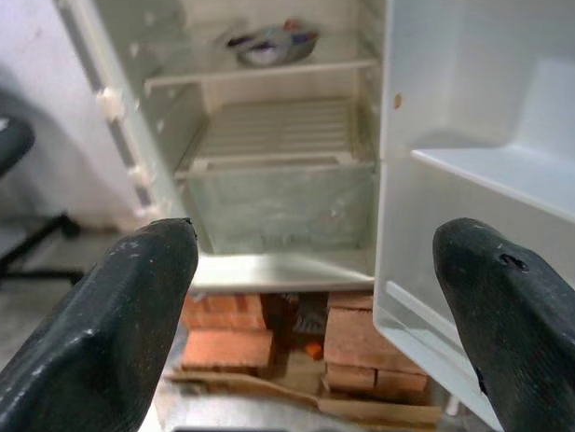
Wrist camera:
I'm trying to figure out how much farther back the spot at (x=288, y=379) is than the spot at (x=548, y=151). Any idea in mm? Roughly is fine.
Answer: ~513 millimetres
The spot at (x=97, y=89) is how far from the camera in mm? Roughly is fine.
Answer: ~560 millimetres
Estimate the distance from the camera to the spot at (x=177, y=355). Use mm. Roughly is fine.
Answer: ~971 millimetres
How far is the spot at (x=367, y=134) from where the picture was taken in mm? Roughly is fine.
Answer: ~737 millimetres
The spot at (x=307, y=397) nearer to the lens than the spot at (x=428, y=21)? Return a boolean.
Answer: false
